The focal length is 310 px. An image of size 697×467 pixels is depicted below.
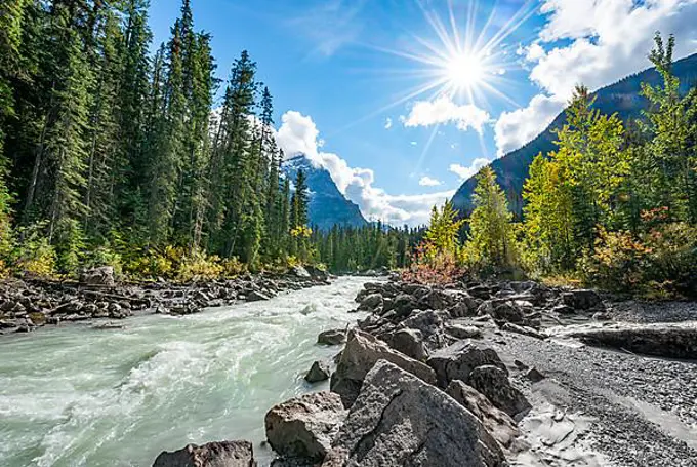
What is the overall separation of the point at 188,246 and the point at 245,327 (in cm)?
1754

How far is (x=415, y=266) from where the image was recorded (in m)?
29.2

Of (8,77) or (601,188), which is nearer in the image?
(8,77)

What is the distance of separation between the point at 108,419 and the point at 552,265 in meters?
24.1

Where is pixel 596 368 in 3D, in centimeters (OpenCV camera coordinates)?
(400, 218, 498)

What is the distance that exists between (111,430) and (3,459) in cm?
96

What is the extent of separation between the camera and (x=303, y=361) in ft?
23.3

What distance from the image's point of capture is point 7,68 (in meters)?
14.8

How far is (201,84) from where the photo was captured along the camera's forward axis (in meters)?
29.6

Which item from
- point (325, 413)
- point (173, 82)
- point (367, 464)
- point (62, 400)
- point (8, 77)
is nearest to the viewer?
point (367, 464)

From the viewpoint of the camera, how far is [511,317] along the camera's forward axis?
29.3ft

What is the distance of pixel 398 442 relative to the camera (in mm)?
2428

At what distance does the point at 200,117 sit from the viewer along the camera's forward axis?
2862cm

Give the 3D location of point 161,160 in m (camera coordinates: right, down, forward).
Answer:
(-14.03, -5.46, 23.12)

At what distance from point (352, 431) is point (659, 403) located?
389cm

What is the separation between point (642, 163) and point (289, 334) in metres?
23.3

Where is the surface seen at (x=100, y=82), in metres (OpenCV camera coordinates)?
(-16.42, -9.99, 20.45)

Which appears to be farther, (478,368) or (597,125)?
(597,125)

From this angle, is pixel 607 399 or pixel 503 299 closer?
pixel 607 399

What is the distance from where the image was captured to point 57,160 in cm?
1638

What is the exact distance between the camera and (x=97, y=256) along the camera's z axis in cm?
1633

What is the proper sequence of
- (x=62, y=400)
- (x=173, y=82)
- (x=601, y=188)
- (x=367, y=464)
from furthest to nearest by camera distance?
(x=173, y=82)
(x=601, y=188)
(x=62, y=400)
(x=367, y=464)

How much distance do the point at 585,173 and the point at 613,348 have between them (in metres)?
18.3
